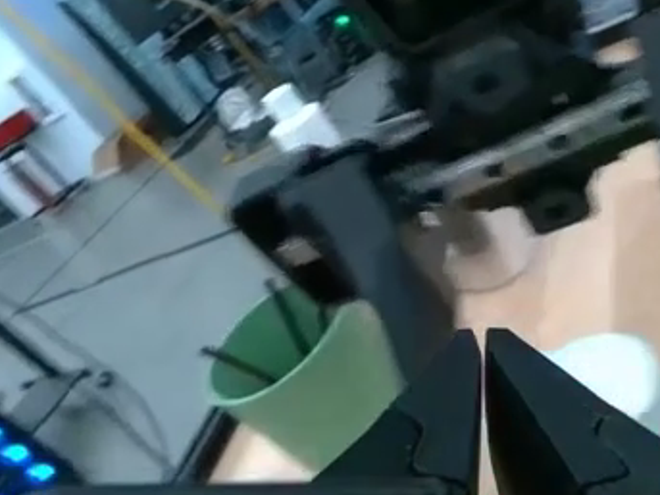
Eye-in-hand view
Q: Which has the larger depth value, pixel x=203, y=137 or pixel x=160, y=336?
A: Pixel x=203, y=137.
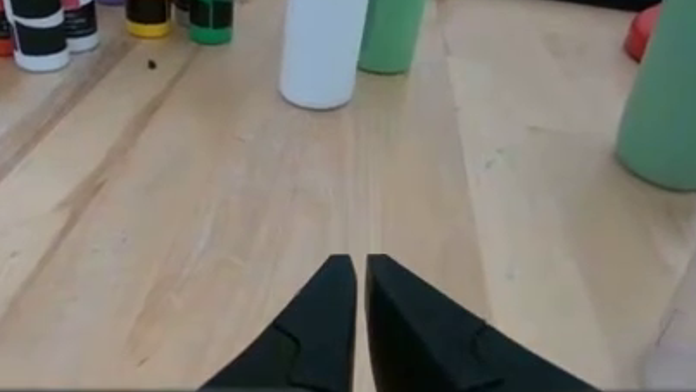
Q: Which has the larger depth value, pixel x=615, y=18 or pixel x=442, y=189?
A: Pixel x=615, y=18.
